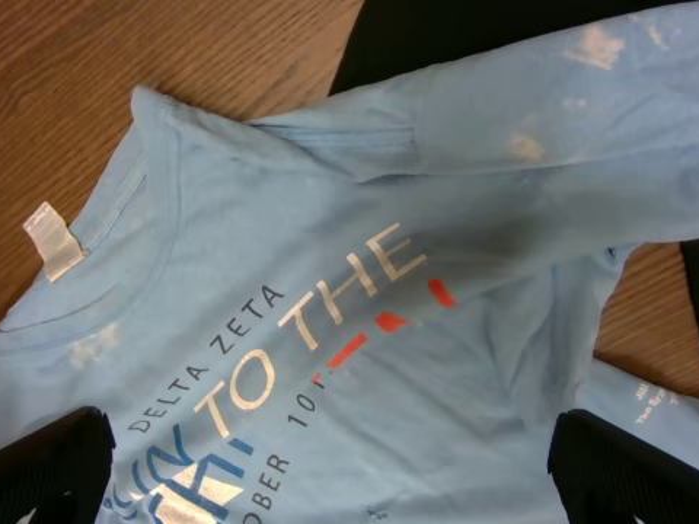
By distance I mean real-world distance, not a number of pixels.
measured distance the spot at 18,370 to the spot at 67,58 ... 212 millimetres
sensor-to-spot at 67,58 distance ... 272 millimetres
closer one (the spot at 18,370, the spot at 484,265) ... The spot at 484,265
estimated depth of the spot at 42,325 ... 307 millimetres
the spot at 596,127 depth (from camera) ... 242 millimetres
